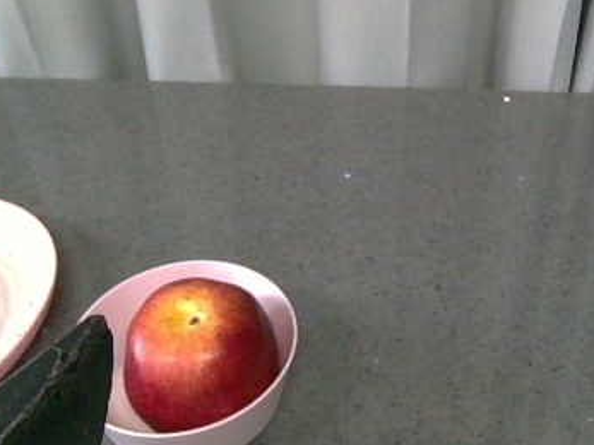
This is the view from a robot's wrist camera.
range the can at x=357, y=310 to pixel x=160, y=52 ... Can't see any can
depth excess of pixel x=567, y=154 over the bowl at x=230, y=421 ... 26.6 centimeters
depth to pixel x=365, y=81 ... 73.0 centimeters
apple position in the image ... x=197, y=351
